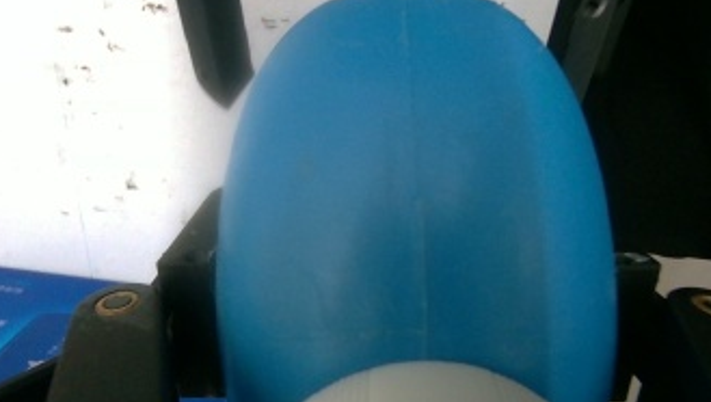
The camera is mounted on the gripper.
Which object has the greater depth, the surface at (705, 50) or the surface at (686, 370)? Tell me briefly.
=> The surface at (705, 50), I'd say.
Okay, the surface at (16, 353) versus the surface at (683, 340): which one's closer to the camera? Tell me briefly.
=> The surface at (683, 340) is in front.
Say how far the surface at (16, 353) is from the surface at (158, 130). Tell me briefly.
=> My estimate is 155 mm.
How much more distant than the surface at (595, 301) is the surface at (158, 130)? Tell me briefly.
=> 234 mm.
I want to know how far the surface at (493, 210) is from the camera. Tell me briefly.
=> 61 mm.
